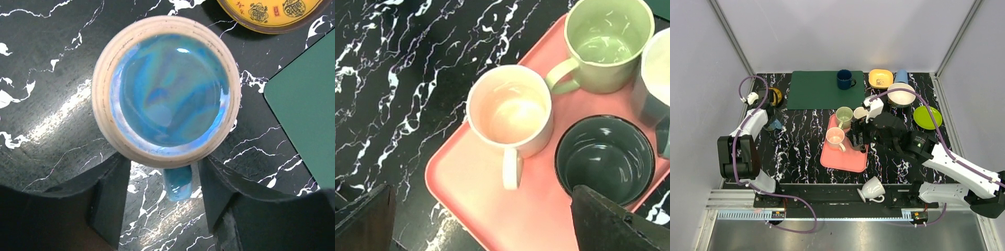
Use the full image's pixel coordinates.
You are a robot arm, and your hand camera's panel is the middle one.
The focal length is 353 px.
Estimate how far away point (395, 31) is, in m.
0.52
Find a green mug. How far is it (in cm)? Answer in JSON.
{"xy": [609, 37], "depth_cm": 41.1}
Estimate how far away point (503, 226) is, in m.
0.42
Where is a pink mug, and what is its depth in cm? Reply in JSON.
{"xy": [510, 108], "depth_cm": 44.8}
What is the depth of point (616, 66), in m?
0.34
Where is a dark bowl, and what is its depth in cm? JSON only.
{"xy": [604, 158], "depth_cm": 39.1}
